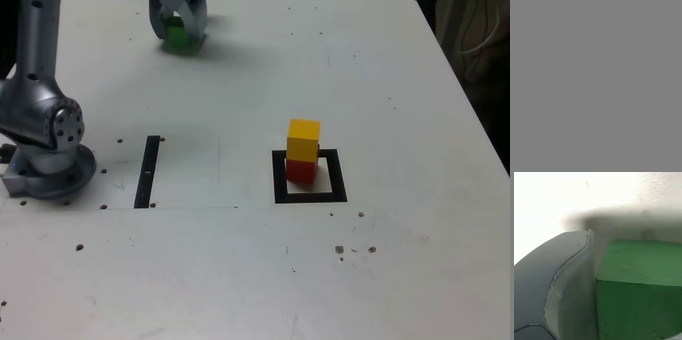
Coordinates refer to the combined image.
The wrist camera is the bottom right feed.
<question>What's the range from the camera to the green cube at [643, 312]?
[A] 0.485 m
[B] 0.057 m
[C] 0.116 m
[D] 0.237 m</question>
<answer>[C] 0.116 m</answer>
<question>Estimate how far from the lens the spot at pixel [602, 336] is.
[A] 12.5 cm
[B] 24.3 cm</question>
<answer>[A] 12.5 cm</answer>
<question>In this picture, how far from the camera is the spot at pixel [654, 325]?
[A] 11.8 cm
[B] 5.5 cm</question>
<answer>[A] 11.8 cm</answer>
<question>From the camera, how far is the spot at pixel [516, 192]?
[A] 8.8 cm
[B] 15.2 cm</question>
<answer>[B] 15.2 cm</answer>
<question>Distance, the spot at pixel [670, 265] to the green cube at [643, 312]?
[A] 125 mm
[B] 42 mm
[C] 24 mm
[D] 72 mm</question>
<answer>[C] 24 mm</answer>
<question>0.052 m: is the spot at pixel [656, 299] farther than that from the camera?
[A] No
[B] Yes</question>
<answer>[B] Yes</answer>
